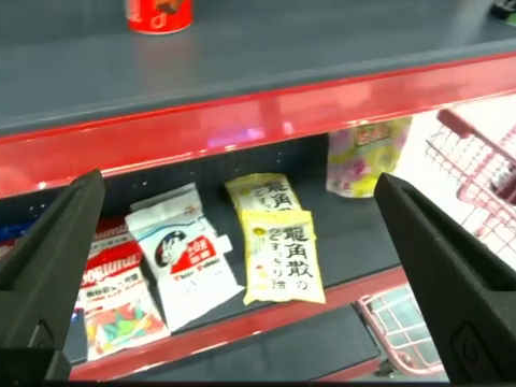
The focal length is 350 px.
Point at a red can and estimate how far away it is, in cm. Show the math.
Position in the image: (157, 16)
Opposite edges: (127, 17), (191, 17)
Span in the image = 191 - 127 = 64 px
Physical span ~ 6.2 cm
Distance = focal length * physical span / span in the image = 350 * 6.2 / 64 = 33.9 cm
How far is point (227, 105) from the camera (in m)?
0.263
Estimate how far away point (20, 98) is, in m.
0.259
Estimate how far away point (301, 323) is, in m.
0.955
